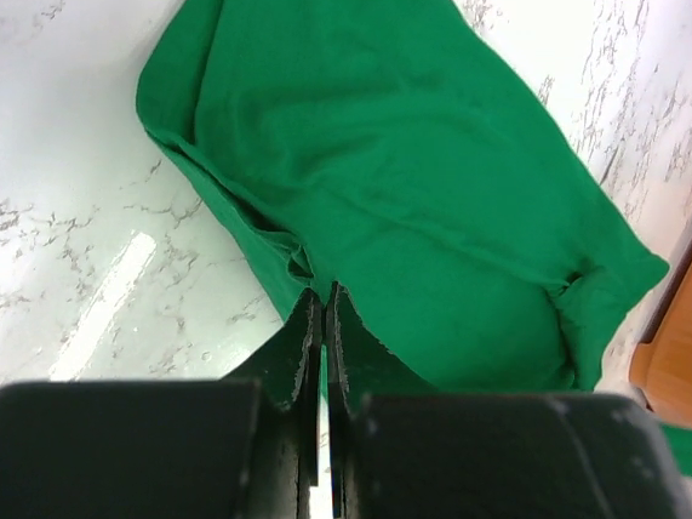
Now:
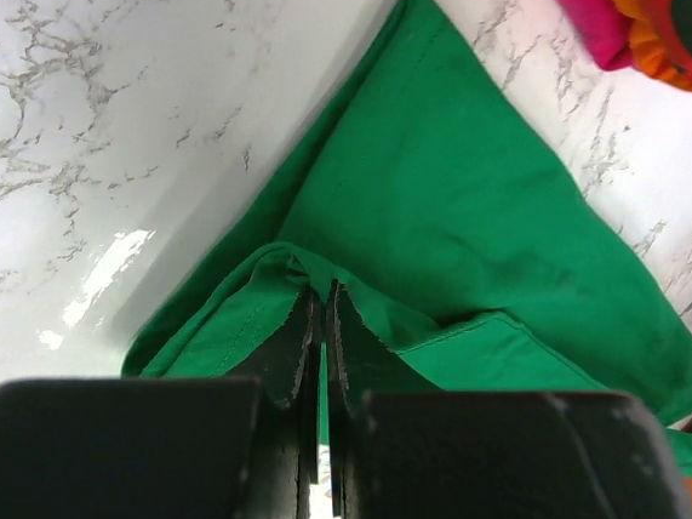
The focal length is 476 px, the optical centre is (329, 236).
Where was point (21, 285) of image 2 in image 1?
[11, 35]
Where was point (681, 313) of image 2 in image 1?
[599, 183]
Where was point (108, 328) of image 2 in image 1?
[88, 94]
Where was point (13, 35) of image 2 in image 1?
out of view
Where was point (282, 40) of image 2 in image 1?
out of view
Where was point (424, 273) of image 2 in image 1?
[351, 78]
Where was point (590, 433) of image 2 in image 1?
on the gripper
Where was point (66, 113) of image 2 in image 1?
out of view
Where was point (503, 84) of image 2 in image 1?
out of view
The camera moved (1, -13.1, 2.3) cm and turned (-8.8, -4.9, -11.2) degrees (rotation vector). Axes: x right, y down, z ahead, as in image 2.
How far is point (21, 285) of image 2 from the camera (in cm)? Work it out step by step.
In image 1: (11, 35)
Lens distortion: small
Without the rotation = (11, 35) rotated by (8.8, 4.9, 11.2) degrees = (95, -103)
Parallax in y = -103 - 285 = -388 px
Pixels from centre = -103 - 236 = -339 px
Depth = (focal length * move down - pixels from centre * move ahead) / parallax = (476 * (-13.1) - (-339) * 2.3) / (-388) = (-6235.6 - (-779.7)) / (-388) = -5455.9 / (-388) = 14.1 cm
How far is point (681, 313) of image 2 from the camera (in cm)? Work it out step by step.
In image 1: (599, 183)
Lens distortion: small
Without the rotation = (599, 183) rotated by (8.8, 4.9, 11.2) degrees = (675, 165)
Parallax in y = 165 - 313 = -148 px
Pixels from centre = 165 - 236 = -71 px
Depth = (focal length * move down - pixels from centre * move ahead) / parallax = (476 * (-13.1) - (-71) * 2.3) / (-148) = (-6235.6 - (-163.3)) / (-148) = -6072.3 / (-148) = 41.0 cm
